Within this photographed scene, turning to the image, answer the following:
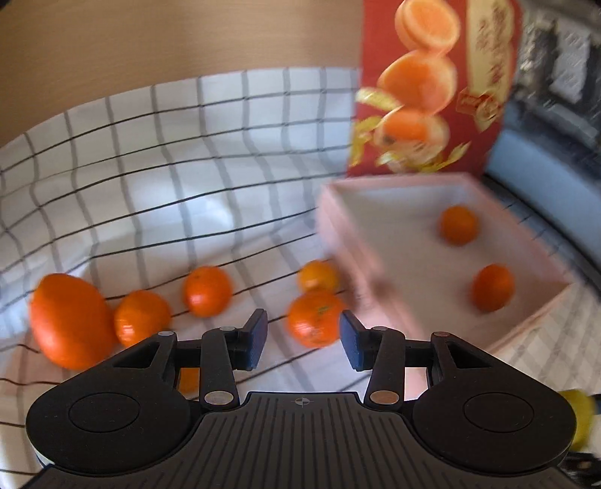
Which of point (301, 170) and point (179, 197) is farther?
point (301, 170)

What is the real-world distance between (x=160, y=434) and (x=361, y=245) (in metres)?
0.178

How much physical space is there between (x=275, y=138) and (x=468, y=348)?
30.0cm

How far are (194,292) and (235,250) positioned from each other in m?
0.073

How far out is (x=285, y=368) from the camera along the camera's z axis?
0.642 ft

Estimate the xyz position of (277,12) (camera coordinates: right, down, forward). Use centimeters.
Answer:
(-2.5, -24.6, 21.6)

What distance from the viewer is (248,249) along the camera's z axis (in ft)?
0.911

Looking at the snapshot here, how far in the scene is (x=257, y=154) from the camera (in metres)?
0.295

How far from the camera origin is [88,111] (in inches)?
7.46

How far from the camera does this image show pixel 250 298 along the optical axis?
241mm

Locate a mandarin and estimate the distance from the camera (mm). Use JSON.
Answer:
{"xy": [314, 318], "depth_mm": 193}

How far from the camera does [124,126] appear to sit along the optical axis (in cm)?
22.1

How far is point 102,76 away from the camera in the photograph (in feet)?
0.582

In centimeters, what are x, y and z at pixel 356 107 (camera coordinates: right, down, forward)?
(6.1, -15.3, 27.5)

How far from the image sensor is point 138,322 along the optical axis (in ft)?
0.564

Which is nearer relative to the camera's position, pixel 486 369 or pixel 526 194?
pixel 486 369

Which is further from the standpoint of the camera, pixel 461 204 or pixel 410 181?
pixel 461 204

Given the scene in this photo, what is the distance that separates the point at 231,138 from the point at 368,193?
0.522ft
